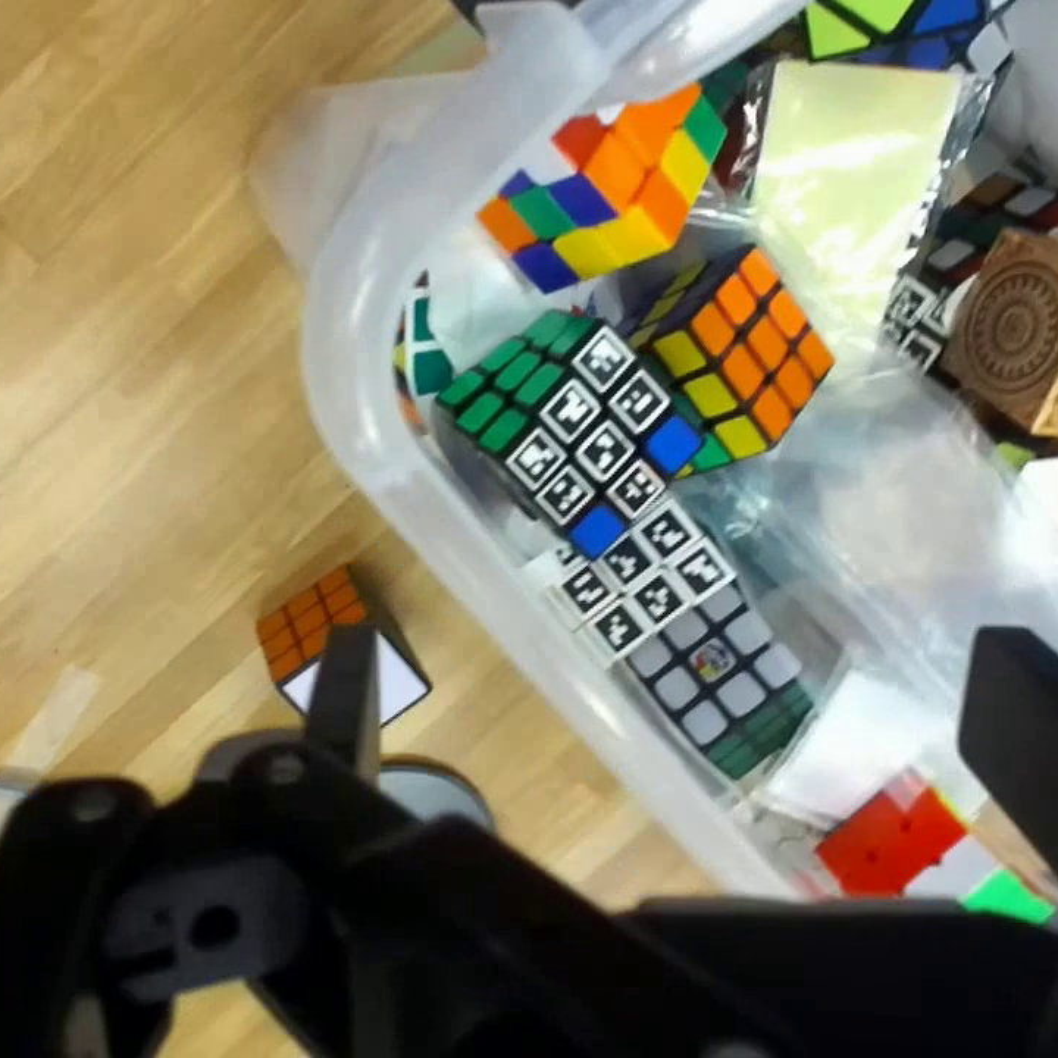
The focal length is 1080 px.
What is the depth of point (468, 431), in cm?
37.3
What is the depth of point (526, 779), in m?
0.630
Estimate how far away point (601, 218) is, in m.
0.332
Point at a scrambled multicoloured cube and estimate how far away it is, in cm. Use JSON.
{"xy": [588, 210], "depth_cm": 33.1}
